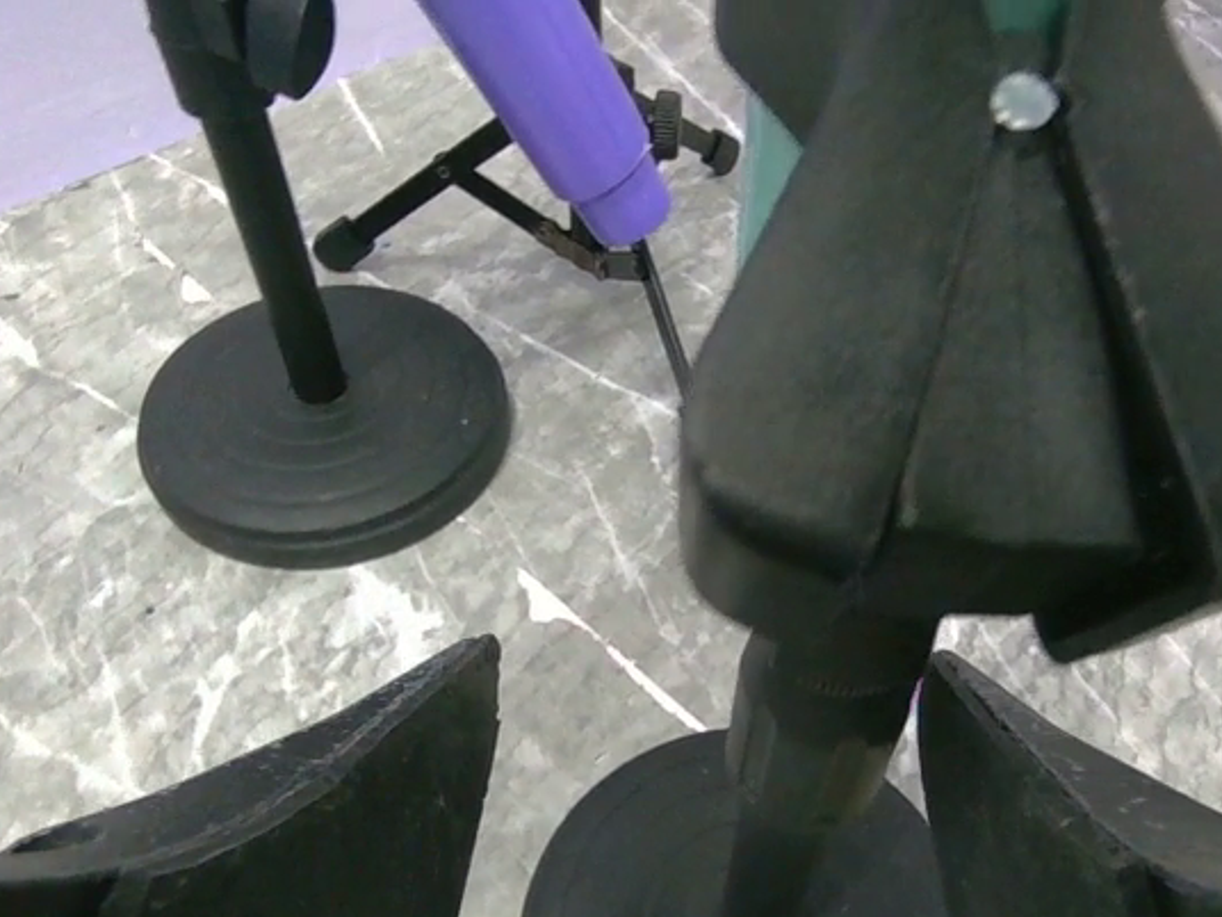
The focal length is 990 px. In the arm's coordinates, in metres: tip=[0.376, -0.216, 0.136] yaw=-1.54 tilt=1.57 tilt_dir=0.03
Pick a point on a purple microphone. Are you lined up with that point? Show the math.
Purple microphone: pixel (525, 44)
Where the gripper would land, going straight down: (696, 907)
Gap right in the image ~ -0.048 m
Gap up in the image ~ 0.154 m
Image right, in the arm's axes = (cos(yaw), sin(yaw)) = (cos(-1.54), sin(-1.54)) = (0.031, -1.000)
Image up, in the arm's axes = (-sin(yaw), cos(yaw)) = (1.000, 0.031)
Move = gap right * image right + gap up * image up = -0.048 * (0.031, -1.000) + 0.154 * (1.000, 0.031) = (0.153, 0.053) m
Target = tip + move = (0.376, -0.216) + (0.153, 0.053) = (0.529, -0.163) m
Length of the move = sqrt(0.153**2 + 0.053**2) = 0.162 m
Lined up (within 0.02 m)? 0.162 >= 0.02, so no
